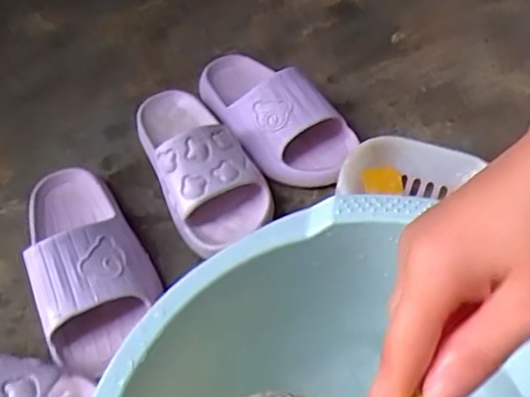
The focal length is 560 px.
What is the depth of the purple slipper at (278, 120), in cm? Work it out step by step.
Edges: (221, 56), (335, 183)
Actual size across the view ≈ 20.3 cm
Apparent size = √((335 − 221)² + (183 − 56)²) = 171 px
Distance from the camera = focal length × actual size / apparent size = 560 × 20.3 / 171 = 66.5 cm
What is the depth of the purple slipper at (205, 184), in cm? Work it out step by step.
Edges: (154, 94), (239, 239)
Actual size across the view ≈ 18.6 cm
Apparent size = √((239 − 154)² + (239 − 94)²) = 168 px
Distance from the camera = focal length × actual size / apparent size = 560 × 18.6 / 168 = 62.0 cm
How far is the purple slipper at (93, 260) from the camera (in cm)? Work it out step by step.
Edges: (42, 178), (101, 375)
Actual size across the view ≈ 20.3 cm
Apparent size = √((101 − 42)² + (375 − 178)²) = 206 px
Distance from the camera = focal length × actual size / apparent size = 560 × 20.3 / 206 = 55.2 cm
